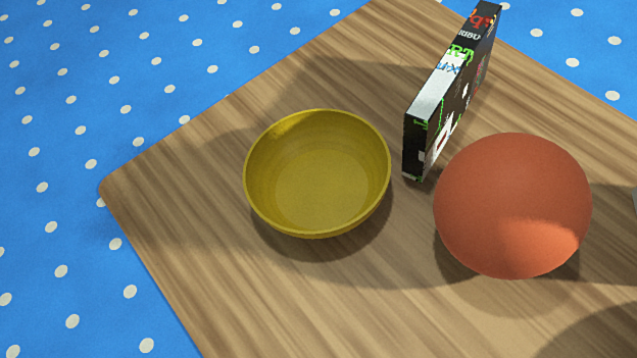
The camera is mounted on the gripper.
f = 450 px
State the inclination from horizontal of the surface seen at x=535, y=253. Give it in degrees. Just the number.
63
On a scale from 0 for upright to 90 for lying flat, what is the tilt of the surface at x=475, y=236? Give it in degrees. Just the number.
27
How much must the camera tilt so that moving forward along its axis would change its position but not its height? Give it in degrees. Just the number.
56
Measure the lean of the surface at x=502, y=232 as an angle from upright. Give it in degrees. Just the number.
40
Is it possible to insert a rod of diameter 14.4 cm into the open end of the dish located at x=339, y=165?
No.
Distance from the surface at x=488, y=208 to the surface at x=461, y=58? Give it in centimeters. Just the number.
8.8
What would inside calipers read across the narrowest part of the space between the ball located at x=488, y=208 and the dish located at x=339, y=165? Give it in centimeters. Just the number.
2.5
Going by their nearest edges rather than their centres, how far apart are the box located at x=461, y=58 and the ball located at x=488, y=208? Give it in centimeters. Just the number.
1.5
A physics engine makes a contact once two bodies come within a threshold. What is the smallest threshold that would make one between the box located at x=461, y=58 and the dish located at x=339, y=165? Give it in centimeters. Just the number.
0.7
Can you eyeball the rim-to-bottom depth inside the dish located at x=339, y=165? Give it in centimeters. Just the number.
2.2
